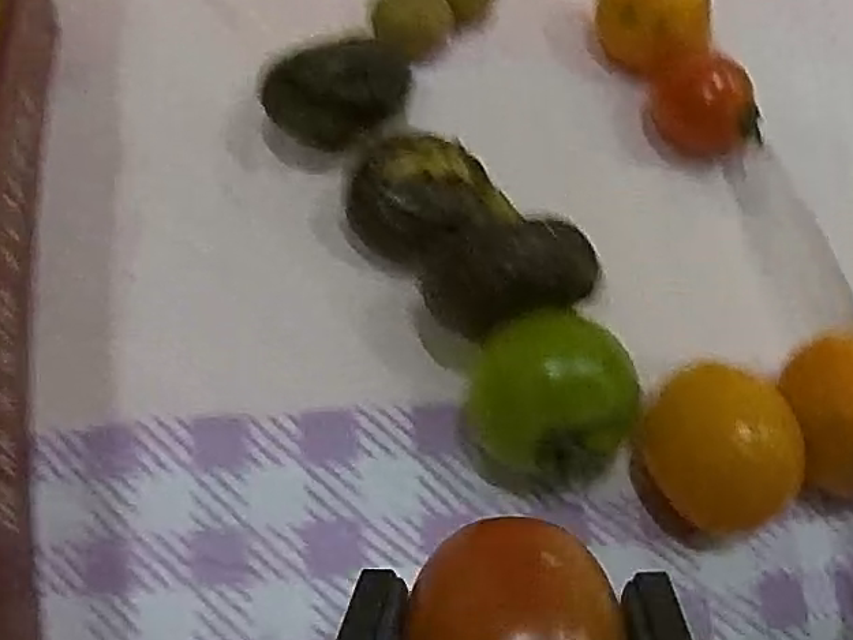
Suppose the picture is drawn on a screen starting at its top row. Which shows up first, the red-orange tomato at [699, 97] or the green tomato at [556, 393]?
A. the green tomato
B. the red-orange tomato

B

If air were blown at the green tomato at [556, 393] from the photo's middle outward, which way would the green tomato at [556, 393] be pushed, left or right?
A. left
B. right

B

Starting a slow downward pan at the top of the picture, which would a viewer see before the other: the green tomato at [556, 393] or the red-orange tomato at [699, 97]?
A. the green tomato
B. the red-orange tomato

B

